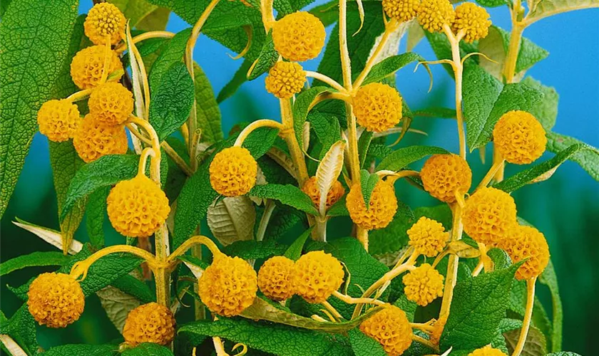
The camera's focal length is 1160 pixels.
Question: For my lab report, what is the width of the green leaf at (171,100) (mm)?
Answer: The width of the green leaf at (171,100) is 15 mm.

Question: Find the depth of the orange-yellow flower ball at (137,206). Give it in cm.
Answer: The z-distance from the camera to the orange-yellow flower ball at (137,206) is 35.4 cm.

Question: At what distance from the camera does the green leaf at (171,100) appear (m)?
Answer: The camera is separated from the green leaf at (171,100) by 0.411 m.

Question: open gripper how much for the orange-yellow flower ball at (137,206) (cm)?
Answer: The orange-yellow flower ball at (137,206) measures 1.9 cm across.

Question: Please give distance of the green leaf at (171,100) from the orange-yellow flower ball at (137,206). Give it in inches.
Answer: The vector from the green leaf at (171,100) to the orange-yellow flower ball at (137,206) has a length of 2.6 in.

